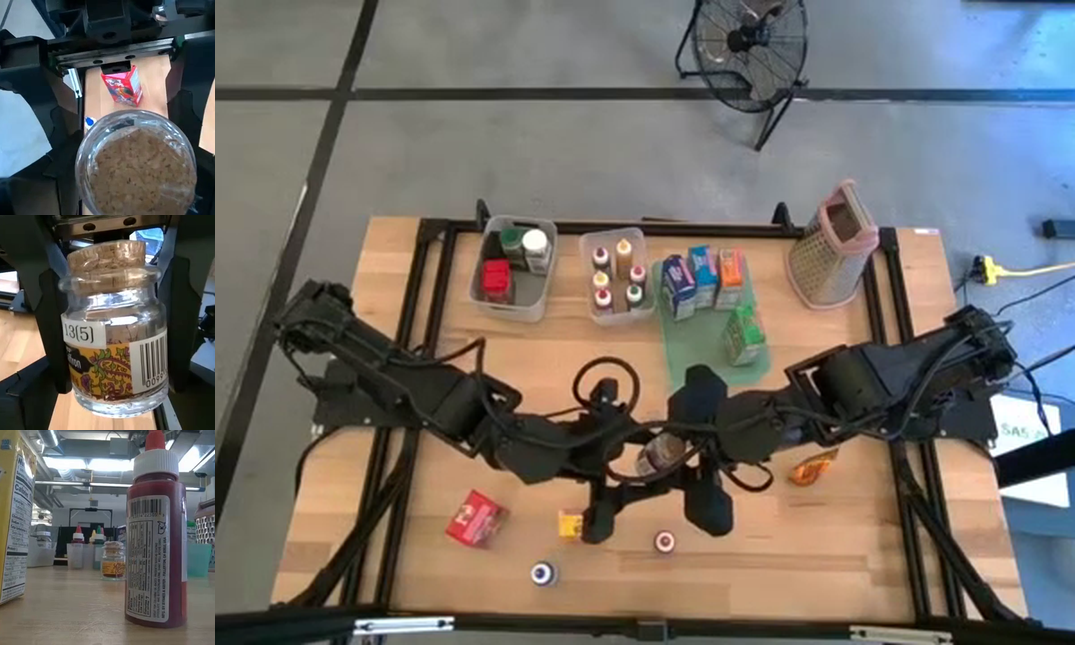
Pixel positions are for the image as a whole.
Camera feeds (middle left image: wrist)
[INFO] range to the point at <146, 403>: 7.3 cm.
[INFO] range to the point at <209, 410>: 6.9 cm.
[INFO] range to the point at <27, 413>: 6.2 cm.
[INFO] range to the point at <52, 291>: 7.9 cm.
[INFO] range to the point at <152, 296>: 7.3 cm.
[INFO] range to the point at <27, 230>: 7.2 cm.
